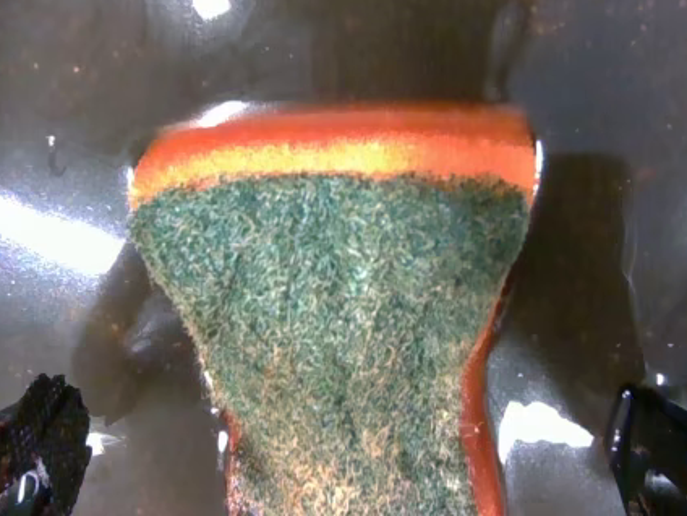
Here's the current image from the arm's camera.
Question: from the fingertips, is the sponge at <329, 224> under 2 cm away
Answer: no

